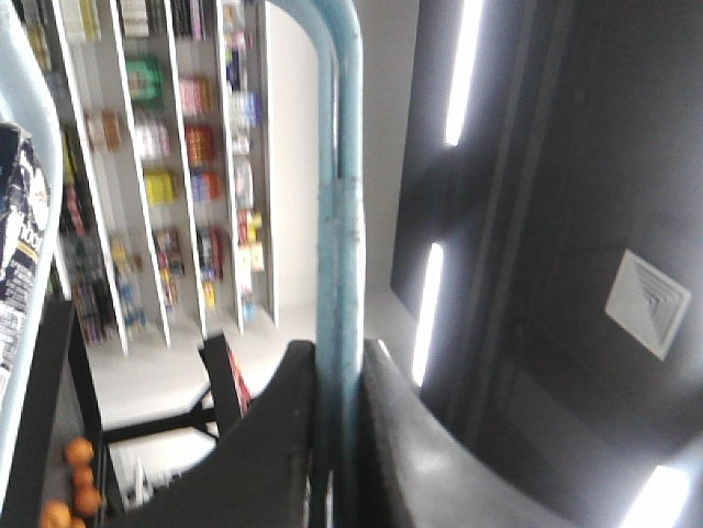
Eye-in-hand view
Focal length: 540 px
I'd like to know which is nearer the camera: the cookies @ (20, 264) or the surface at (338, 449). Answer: the surface at (338, 449)
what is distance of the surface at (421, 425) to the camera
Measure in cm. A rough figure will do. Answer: 8 centimeters
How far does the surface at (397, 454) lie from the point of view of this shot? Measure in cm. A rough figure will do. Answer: 8 centimeters
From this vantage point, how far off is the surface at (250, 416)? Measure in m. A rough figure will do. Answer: 0.08 meters
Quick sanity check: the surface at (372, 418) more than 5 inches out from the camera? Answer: no
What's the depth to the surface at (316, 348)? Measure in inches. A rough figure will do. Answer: 5 inches
